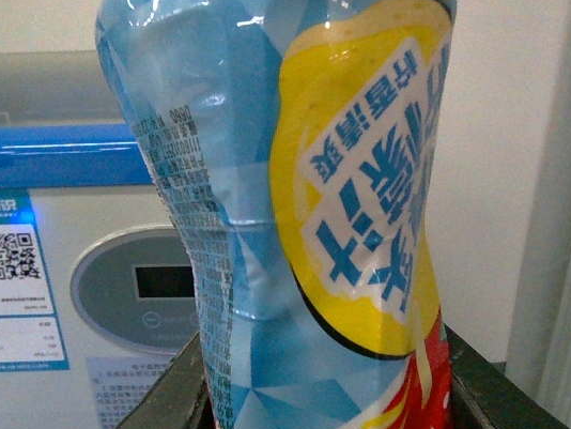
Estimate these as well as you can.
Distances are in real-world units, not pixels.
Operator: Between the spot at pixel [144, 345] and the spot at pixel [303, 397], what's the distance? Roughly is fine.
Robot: Looks like 19 cm.
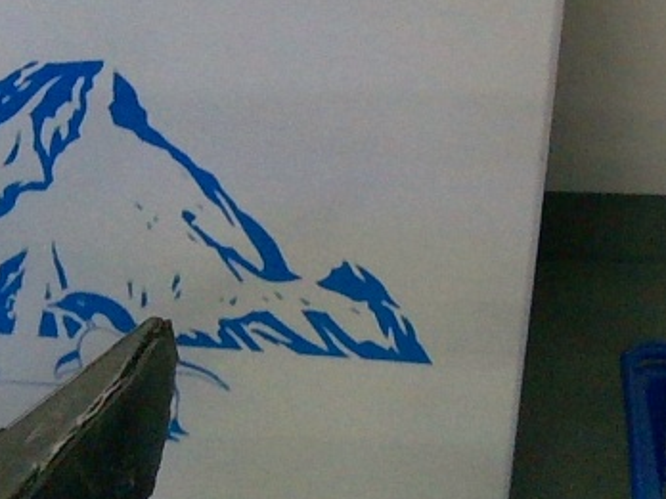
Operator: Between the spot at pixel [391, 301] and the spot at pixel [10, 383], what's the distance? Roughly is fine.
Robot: Looks like 18 cm.
